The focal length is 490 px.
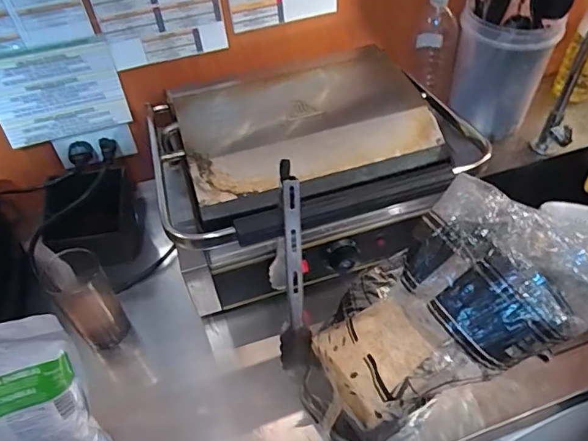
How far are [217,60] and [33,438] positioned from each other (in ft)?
1.850

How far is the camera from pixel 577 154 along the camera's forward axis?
889 millimetres

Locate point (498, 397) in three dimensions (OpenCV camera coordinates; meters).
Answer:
(0.256, 0.221, 0.602)

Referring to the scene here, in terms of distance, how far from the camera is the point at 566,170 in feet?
2.965

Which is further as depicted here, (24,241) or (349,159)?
(24,241)

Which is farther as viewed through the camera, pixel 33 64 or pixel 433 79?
pixel 433 79

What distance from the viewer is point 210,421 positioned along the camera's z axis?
613mm

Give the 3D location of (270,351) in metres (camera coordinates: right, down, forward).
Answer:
(-0.032, 0.176, 0.660)

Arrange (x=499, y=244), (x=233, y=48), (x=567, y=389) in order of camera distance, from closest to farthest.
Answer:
(x=499, y=244)
(x=567, y=389)
(x=233, y=48)

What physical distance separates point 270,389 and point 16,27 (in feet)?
1.915

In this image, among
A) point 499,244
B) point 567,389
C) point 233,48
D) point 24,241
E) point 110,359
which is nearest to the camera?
point 499,244

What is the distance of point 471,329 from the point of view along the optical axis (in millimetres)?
373

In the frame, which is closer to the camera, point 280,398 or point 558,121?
point 280,398

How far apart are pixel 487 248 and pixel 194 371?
1.474 ft

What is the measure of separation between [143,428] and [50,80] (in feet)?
1.616

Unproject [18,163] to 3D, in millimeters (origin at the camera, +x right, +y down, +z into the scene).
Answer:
(-433, -90, 779)

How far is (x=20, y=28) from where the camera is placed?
0.662m

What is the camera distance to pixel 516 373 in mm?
618

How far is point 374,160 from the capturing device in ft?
2.109

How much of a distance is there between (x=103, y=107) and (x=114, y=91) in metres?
0.031

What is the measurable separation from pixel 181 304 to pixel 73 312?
0.486 ft

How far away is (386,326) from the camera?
0.536 meters

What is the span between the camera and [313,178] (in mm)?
625
